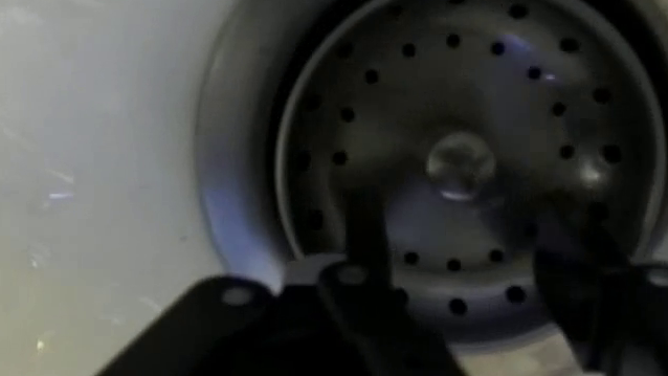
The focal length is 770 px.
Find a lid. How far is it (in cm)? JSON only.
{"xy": [448, 88], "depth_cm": 15.2}
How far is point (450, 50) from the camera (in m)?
0.15
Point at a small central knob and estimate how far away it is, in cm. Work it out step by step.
Pixel: (462, 164)
Opposite edges: (440, 138), (481, 190)
Span in pixels = √((481 − 440)² + (190 − 138)²) = 66 px
Real span ≈ 1.4 cm
Depth = focal length × real span / span in pixels = 770 × 1.4 / 66 = 16.3 cm
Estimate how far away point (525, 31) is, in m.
0.15
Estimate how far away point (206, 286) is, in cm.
12.0
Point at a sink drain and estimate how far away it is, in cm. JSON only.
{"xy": [238, 118], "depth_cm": 15.4}
